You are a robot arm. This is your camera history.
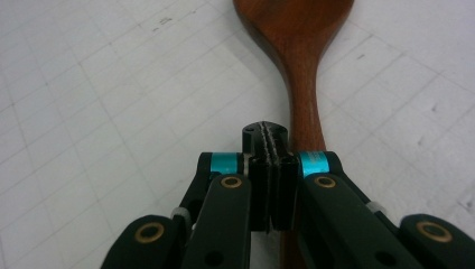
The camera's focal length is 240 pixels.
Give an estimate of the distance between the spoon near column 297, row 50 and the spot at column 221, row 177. approx. 8.0 centimetres
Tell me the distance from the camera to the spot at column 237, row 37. approx. 15.0 centimetres
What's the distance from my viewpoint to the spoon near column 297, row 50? approx. 11.6 centimetres
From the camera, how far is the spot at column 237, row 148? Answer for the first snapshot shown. approx. 11.7 centimetres
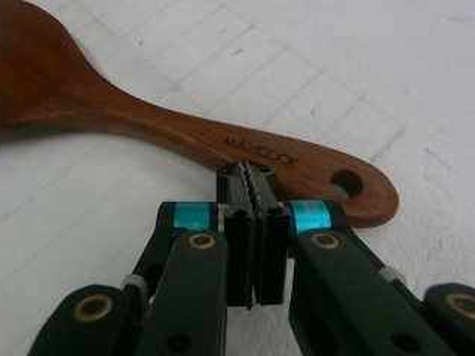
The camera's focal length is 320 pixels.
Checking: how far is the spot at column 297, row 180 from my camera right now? approx. 9.6 centimetres
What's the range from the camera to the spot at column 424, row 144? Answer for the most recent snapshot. approx. 12.4 centimetres
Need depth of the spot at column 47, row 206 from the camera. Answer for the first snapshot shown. approx. 11.9 centimetres
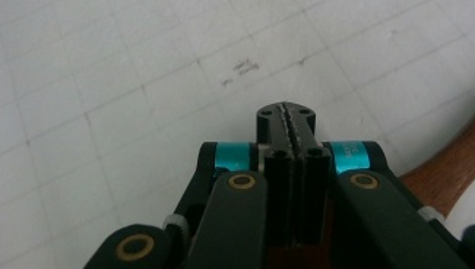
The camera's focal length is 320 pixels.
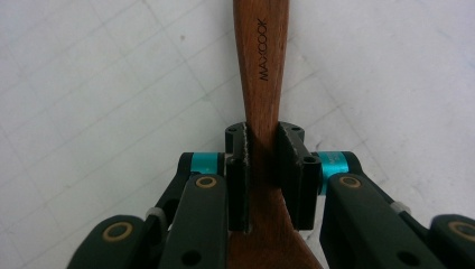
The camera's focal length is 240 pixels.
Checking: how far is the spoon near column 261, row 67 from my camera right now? approx. 8.4 centimetres
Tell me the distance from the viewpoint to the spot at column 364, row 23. approx. 11.4 centimetres
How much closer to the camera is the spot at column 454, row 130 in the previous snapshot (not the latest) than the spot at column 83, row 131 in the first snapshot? 3.1 centimetres
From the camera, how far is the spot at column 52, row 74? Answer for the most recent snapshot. approx. 12.0 centimetres
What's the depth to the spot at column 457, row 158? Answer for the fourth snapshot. approx. 10.9 centimetres
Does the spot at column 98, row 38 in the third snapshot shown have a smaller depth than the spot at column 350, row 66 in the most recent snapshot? nope
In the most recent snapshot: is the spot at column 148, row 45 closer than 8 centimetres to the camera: nope
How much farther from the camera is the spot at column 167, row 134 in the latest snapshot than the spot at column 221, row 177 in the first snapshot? 5.1 centimetres
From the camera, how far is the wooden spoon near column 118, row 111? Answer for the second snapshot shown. approx. 10.5 centimetres
